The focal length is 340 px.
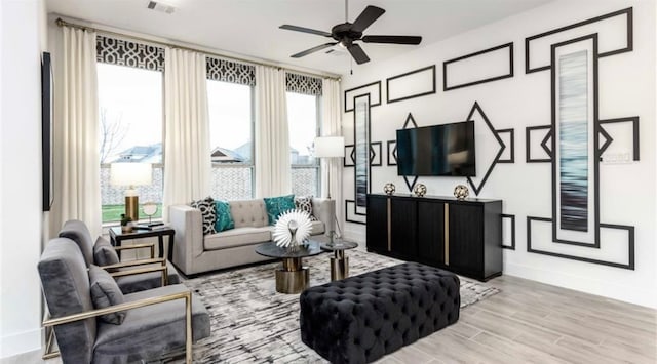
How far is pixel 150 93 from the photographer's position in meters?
4.78

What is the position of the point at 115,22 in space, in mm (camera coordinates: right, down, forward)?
(-2619, -1969, 4227)

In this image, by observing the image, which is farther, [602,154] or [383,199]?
[383,199]

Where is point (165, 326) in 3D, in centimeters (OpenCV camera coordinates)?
(-98, 87, 206)

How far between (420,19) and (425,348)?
3.64 meters

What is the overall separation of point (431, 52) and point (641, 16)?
2.35m

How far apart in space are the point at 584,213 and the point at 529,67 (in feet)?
5.72

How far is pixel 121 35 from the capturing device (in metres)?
4.45

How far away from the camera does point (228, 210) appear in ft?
15.8

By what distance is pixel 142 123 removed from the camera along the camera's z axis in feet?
15.5

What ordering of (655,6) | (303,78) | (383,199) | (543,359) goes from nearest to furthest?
(543,359) < (655,6) < (383,199) < (303,78)

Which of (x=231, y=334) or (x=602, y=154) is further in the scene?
(x=602, y=154)

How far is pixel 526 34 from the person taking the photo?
4004mm

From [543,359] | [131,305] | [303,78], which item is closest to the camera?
[131,305]

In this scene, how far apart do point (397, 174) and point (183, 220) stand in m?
3.28

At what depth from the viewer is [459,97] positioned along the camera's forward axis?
186 inches

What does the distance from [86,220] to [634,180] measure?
234 inches

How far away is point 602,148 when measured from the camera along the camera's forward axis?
3.41 meters

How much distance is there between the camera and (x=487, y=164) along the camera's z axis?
14.5ft

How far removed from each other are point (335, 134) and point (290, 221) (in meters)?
3.34

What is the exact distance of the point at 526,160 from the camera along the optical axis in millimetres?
4020

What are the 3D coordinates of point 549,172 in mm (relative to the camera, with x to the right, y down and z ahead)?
(2451, -102, 3809)
